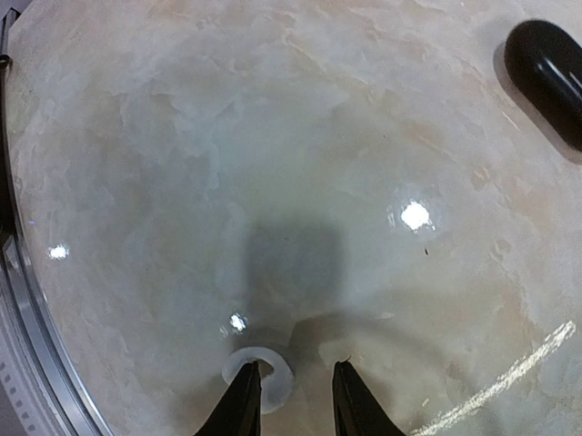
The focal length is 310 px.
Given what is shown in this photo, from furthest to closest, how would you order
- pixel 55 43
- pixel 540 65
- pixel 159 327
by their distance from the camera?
pixel 55 43
pixel 159 327
pixel 540 65

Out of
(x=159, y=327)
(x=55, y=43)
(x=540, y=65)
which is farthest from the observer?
(x=55, y=43)

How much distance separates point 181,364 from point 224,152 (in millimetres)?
96

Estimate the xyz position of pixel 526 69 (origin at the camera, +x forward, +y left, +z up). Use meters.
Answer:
(0.088, -0.092, 0.058)

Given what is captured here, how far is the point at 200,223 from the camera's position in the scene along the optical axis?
0.12 m

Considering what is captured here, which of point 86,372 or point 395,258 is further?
point 86,372

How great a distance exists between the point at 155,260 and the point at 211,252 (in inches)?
1.13

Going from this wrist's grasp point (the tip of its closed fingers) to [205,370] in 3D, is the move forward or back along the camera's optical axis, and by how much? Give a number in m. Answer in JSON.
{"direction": "forward", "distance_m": 0.027}

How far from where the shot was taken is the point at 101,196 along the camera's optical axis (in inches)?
5.47

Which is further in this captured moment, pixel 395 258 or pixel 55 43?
pixel 55 43

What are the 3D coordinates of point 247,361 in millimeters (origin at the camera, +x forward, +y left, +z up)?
(113, 18, -57)

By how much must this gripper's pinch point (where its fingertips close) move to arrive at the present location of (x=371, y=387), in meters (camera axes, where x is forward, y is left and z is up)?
(0.012, -0.030, -0.014)

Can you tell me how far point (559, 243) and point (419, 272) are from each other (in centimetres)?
6.5

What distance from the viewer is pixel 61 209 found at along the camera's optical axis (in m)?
0.15

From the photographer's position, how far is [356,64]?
0.12m

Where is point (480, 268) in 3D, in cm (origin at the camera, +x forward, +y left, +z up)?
(10.1, -7.1, -2.0)

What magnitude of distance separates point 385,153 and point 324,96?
3.4 centimetres

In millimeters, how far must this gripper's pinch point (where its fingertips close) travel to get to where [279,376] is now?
19

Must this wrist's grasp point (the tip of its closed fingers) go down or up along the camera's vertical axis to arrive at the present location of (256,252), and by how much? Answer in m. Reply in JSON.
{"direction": "up", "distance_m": 0.039}

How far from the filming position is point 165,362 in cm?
12.4

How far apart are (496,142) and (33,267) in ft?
0.85

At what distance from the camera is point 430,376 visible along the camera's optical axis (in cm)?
10.1

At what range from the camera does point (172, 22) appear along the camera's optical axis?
14.1 centimetres

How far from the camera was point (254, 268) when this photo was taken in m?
0.12

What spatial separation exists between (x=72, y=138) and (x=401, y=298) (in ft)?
0.63

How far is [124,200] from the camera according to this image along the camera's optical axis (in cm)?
13.5
